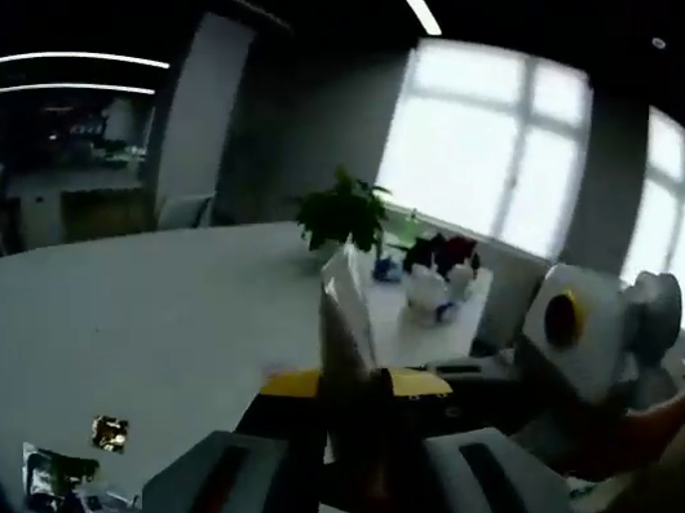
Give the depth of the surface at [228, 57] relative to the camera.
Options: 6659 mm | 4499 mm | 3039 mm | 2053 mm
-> 2053 mm
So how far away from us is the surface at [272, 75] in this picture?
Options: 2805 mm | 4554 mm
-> 2805 mm
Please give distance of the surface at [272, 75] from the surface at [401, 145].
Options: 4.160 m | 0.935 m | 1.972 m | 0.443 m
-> 1.972 m
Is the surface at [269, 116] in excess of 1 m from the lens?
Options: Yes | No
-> Yes
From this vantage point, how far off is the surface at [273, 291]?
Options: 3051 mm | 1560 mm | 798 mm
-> 798 mm
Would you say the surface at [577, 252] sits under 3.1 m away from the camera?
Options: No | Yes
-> Yes
